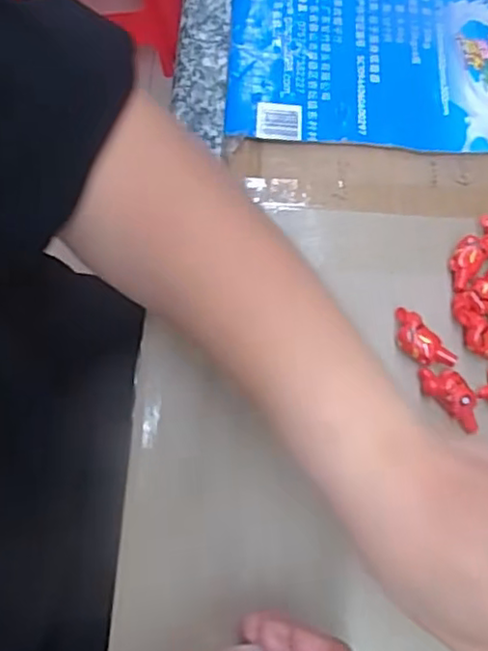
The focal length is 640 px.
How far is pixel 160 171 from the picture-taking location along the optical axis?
25.0 cm

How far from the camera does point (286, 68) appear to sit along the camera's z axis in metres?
0.371

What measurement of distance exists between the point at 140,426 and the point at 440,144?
0.760 ft

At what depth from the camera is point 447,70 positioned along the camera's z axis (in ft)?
1.225

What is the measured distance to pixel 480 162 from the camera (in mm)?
364

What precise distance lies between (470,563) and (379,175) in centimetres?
22.3

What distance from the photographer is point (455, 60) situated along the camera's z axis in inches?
14.85

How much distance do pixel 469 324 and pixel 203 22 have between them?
0.250 metres

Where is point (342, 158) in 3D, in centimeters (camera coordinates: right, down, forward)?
(5.8, -9.9, 36.2)

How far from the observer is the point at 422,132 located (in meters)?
0.364

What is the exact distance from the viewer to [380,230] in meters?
0.353

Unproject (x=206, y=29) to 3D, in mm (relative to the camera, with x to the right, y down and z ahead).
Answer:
(-24, -191, 391)

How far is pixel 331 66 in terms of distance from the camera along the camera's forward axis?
373 mm

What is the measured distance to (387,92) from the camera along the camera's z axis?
1.220 ft

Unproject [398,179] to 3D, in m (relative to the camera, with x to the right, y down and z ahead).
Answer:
(0.091, -0.086, 0.360)

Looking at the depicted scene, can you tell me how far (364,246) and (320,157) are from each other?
0.058m
